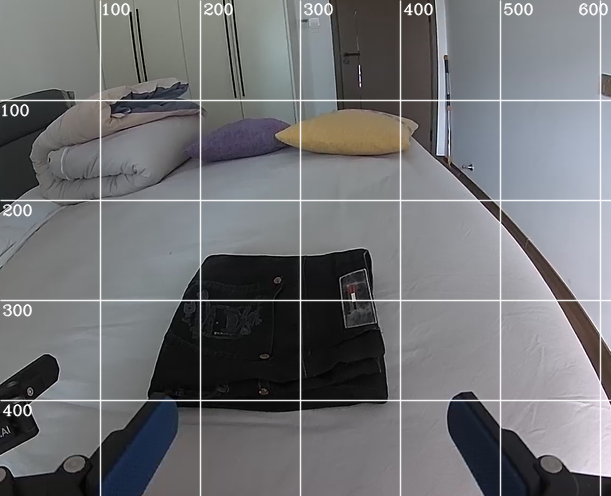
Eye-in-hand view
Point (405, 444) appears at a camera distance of 26 cm.
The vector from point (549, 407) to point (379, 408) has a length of 19 cm.
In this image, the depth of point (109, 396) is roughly 34 cm.
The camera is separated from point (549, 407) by 25 cm.
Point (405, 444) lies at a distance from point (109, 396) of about 35 cm.
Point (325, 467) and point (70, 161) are 135 cm apart.
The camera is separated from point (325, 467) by 25 cm.
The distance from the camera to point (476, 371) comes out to 32 cm.
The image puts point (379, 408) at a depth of 30 cm.
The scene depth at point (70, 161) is 104 cm.
